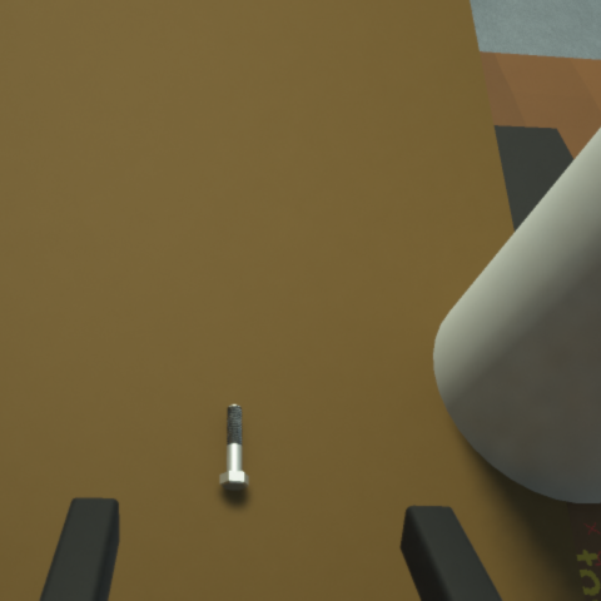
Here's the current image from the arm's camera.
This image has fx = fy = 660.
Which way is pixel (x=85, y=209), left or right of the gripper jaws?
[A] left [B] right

[A] left

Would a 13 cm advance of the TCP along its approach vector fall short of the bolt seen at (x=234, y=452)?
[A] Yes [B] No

[B] No

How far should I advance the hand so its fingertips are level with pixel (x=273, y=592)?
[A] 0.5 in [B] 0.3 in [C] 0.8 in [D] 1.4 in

[D] 1.4 in

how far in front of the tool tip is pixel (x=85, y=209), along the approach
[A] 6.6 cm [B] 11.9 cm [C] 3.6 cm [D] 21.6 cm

[B] 11.9 cm

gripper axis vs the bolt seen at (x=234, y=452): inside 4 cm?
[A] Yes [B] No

[A] Yes

